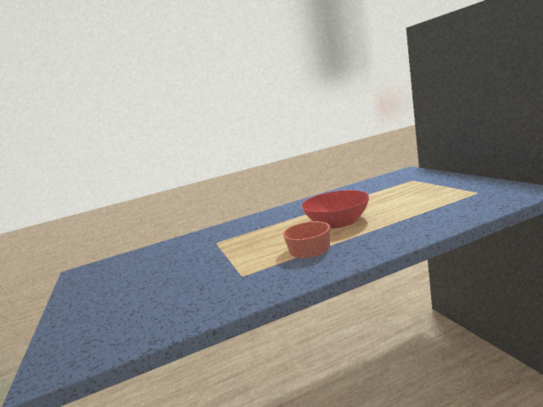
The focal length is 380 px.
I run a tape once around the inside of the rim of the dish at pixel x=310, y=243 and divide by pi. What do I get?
~0.096 meters.
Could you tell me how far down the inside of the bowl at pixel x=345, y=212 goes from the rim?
~0.050 meters.
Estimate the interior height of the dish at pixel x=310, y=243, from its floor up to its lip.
~0.042 meters.
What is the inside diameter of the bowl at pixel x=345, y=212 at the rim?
~0.165 meters.
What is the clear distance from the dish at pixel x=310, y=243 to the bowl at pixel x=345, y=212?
~0.031 meters.
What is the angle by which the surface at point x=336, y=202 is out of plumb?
~34 degrees.
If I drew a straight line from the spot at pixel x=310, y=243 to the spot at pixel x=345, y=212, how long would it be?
~0.145 meters.
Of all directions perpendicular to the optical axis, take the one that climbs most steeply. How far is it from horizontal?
~74 degrees.
